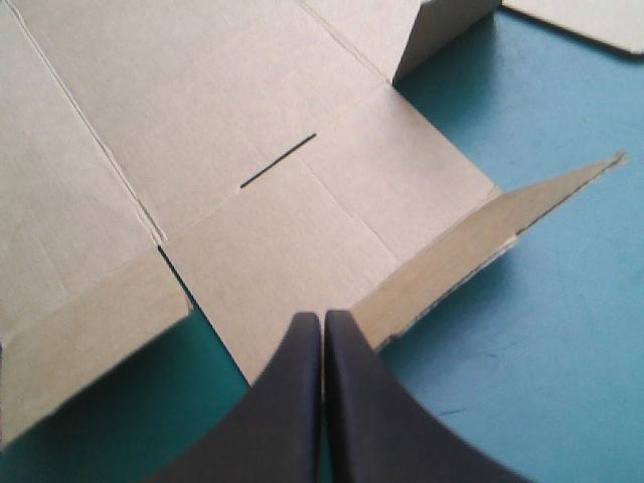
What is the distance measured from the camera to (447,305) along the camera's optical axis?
26.3cm

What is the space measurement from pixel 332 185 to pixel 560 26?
18.6 centimetres

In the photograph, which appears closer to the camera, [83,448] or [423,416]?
[423,416]

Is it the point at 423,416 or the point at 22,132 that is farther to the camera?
the point at 22,132

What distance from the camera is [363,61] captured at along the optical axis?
13.12 inches

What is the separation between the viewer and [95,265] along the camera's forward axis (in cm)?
29.4

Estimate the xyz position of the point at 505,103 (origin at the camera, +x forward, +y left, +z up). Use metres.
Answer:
(0.310, -0.116, 0.070)

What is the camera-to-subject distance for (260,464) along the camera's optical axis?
0.061 metres

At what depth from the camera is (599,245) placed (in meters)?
0.268

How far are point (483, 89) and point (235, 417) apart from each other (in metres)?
0.290

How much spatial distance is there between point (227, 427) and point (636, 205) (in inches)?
10.95

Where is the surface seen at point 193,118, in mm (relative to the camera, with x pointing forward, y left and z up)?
(330, 82, 65)

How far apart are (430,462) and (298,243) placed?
0.744 ft

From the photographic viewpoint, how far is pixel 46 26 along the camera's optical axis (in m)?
0.379

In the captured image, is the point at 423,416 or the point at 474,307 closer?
the point at 423,416

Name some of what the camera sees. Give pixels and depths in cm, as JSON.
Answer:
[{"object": "box", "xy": [253, 151], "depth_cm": 31.5}]

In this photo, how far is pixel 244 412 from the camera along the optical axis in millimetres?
76

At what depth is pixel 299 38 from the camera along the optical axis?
347 millimetres
